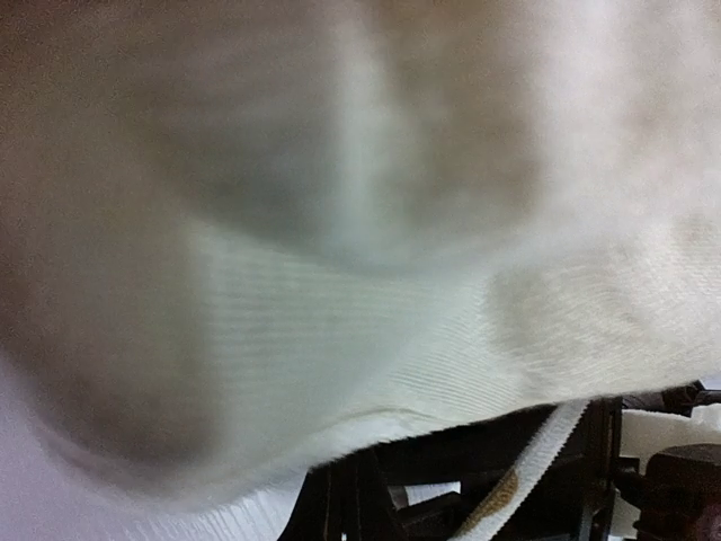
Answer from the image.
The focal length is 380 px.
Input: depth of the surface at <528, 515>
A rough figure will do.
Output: 10 cm
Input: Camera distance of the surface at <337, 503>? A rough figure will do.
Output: 7 cm
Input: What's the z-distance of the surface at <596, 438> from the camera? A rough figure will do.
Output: 10 cm
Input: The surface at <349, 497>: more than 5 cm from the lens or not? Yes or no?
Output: yes
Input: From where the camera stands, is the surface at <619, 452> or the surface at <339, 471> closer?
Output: the surface at <339, 471>
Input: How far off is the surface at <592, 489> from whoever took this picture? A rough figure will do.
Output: 10 cm
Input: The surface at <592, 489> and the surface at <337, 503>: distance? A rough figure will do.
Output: 10 cm
